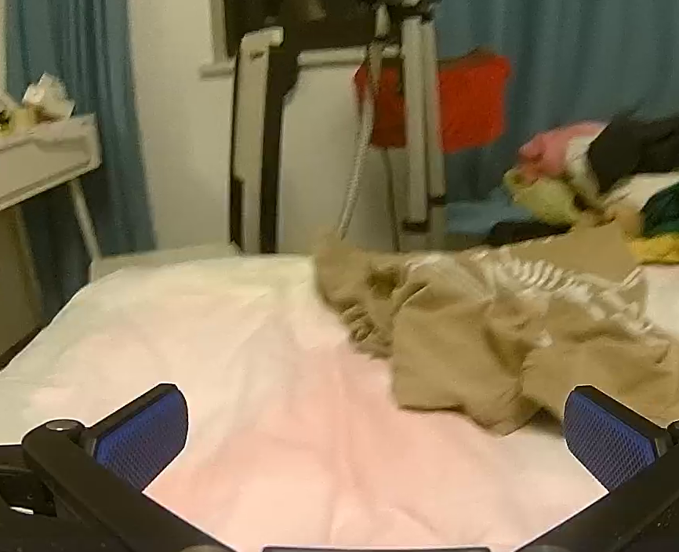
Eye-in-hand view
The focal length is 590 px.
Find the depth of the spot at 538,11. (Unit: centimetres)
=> 142 cm.
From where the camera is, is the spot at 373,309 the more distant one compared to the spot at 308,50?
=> No.
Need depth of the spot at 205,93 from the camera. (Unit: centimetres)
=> 182 cm.
